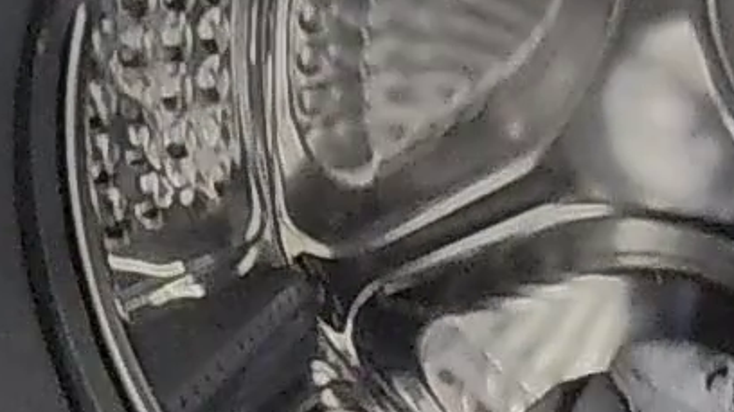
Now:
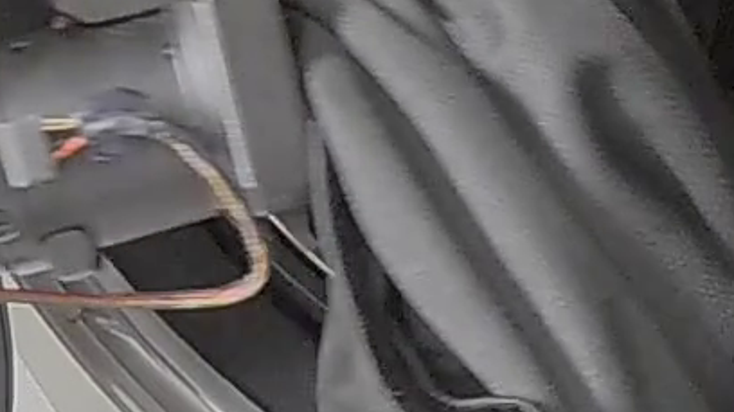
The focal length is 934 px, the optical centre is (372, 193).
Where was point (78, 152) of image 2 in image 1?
moved
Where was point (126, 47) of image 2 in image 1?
moved
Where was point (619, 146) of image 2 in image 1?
moved
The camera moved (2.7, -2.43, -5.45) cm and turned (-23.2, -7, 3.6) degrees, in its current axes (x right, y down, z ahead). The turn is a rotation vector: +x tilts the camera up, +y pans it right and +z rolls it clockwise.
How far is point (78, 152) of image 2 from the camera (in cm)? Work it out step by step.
Match in image 1: it moved, so can't triangulate
Depth ≈ 19.8 cm
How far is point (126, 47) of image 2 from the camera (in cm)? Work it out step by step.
Match in image 1: it moved, so can't triangulate
Depth ≈ 20.1 cm
